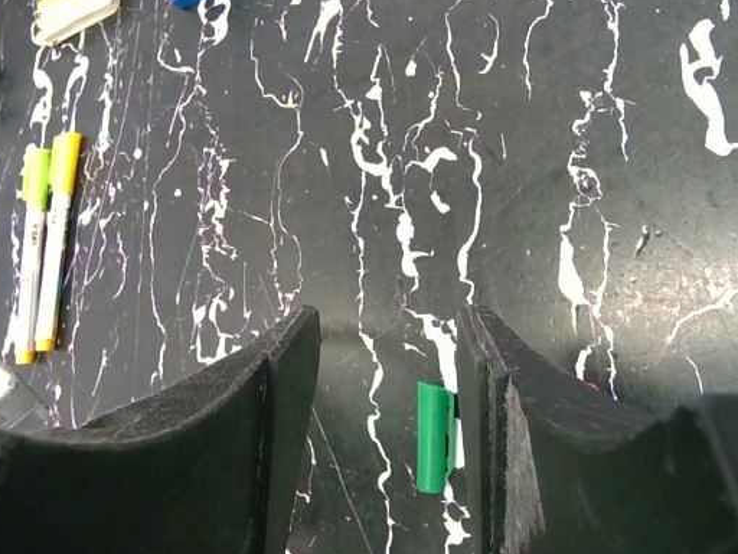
1. On which side of the green cap at 36,163 do the gripper's jaws appear in the photo, left or right?
Right.
2. What lateral direction should the gripper take to approach the yellow pen cap at 65,149?
Left.
3. Would 40 cm of travel straight ahead put the fingertips short of the green cap at 36,163?
No.
